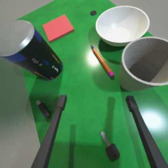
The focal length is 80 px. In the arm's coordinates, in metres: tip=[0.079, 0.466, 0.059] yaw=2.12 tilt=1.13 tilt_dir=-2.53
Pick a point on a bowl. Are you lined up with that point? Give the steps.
Bowl: pixel (122, 25)
Going straight down, the gripper lands at: (97, 100)
Error right in the picture ≈ 0.075 m
Error up in the picture ≈ 0.215 m
Picture right, in the arm's axes = (cos(yaw), sin(yaw)) = (cos(2.12), sin(2.12)) = (-0.522, 0.853)
Picture up, in the arm's axes = (-sin(yaw), cos(yaw)) = (-0.853, -0.522)
Move = error right × picture right + error up × picture up = 0.075 × (-0.522, 0.853) + 0.215 × (-0.853, -0.522) = (-0.223, -0.048) m
Target = tip + move = (0.079, 0.466) + (-0.223, -0.048) = (-0.144, 0.418) m
Distance to move = √((-0.223)² + (-0.048)²) = 0.228 m
Lined up (within 0.02 m)? 0.228 ≥ 0.02, so no
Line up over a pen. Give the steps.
Pen: pixel (103, 62)
Going straight down, the gripper lands at: (97, 100)
Error right in the picture ≈ 0.015 m
Error up in the picture ≈ 0.094 m
Picture right, in the arm's axes = (cos(yaw), sin(yaw)) = (cos(2.12), sin(2.12)) = (-0.522, 0.853)
Picture up, in the arm's axes = (-sin(yaw), cos(yaw)) = (-0.853, -0.522)
Move = error right × picture right + error up × picture up = 0.015 × (-0.522, 0.853) + 0.094 × (-0.853, -0.522) = (-0.088, -0.036) m
Target = tip + move = (0.079, 0.466) + (-0.088, -0.036) = (-0.009, 0.430) m
Distance to move = √((-0.088)² + (-0.036)²) = 0.095 m
Lined up before moving (within 0.02 m)? 0.095 ≥ 0.02, so no
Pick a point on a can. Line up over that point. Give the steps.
Can: pixel (27, 50)
Going straight down, the gripper lands at: (97, 100)
Error right in the picture ≈ -0.103 m
Error up in the picture ≈ 0.065 m
Picture right, in the arm's axes = (cos(yaw), sin(yaw)) = (cos(2.12), sin(2.12)) = (-0.522, 0.853)
Picture up, in the arm's axes = (-sin(yaw), cos(yaw)) = (-0.853, -0.522)
Move = error right × picture right + error up × picture up = -0.103 × (-0.522, 0.853) + 0.065 × (-0.853, -0.522) = (-0.002, -0.122) m
Target = tip + move = (0.079, 0.466) + (-0.002, -0.122) = (0.077, 0.344) m
Distance to move = √((-0.002)² + (-0.122)²) = 0.122 m
Lined up before moving (within 0.02 m)? 0.122 ≥ 0.02, so no
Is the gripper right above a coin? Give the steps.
Coin: pixel (93, 12)
Going straight down, the gripper lands at: (97, 100)
Error right in the picture ≈ -0.011 m
Error up in the picture ≈ 0.301 m
Picture right, in the arm's axes = (cos(yaw), sin(yaw)) = (cos(2.12), sin(2.12)) = (-0.522, 0.853)
Picture up, in the arm's axes = (-sin(yaw), cos(yaw)) = (-0.853, -0.522)
Move = error right × picture right + error up × picture up = -0.011 × (-0.522, 0.853) + 0.301 × (-0.853, -0.522) = (-0.251, -0.167) m
Target = tip + move = (0.079, 0.466) + (-0.251, -0.167) = (-0.172, 0.299) m
Distance to move = √((-0.251)² + (-0.167)²) = 0.301 m
Lined up (within 0.02 m)? 0.301 ≥ 0.02, so no
